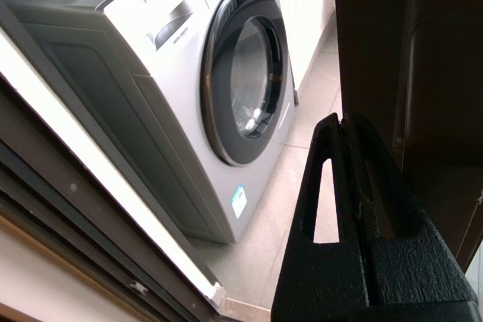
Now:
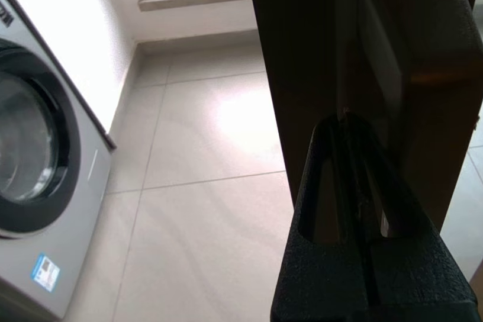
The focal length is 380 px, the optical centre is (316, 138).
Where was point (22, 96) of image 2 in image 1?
[256, 40]
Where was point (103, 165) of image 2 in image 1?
[289, 118]
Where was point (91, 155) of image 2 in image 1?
[285, 107]
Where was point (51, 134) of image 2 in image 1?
[268, 80]
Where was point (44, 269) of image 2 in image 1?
[239, 198]
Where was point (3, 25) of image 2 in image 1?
out of view
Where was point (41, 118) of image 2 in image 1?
[265, 63]
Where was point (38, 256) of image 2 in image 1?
[238, 185]
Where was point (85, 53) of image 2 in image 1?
[299, 12]
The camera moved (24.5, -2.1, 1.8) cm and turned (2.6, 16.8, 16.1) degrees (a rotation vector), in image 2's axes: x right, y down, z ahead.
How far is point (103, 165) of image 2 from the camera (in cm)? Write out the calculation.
Same point in image 1: (289, 118)
Lens distortion: small
Corrected for the turn = (289, 118) rotated by (-2.6, -16.8, -16.1) degrees = (170, 160)
Shift in x = 170 − 103 = 67 px
Pixels from centre = 170 − 316 = -146 px
Depth = (focal length × move right − pixels from centre × move ahead) ÷ shift = (380 × 24.5 − (-146) × 1.8) ÷ 67 = (9310 − (-262.8)) ÷ 67 = 9572.8 ÷ 67 = 142.9 cm
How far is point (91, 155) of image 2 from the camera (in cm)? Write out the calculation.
Same point in image 1: (285, 107)
Lens distortion: small
Corrected for the turn = (285, 107) rotated by (-2.6, -16.8, -16.1) degrees = (163, 149)
Shift in x = 163 − 91 = 72 px
Pixels from centre = 163 − 316 = -153 px
Depth = (focal length × move right − pixels from centre × move ahead) ÷ shift = (380 × 24.5 − (-153) × 1.8) ÷ 72 = (9310 − (-275.4)) ÷ 72 = 9585.4 ÷ 72 = 133.1 cm
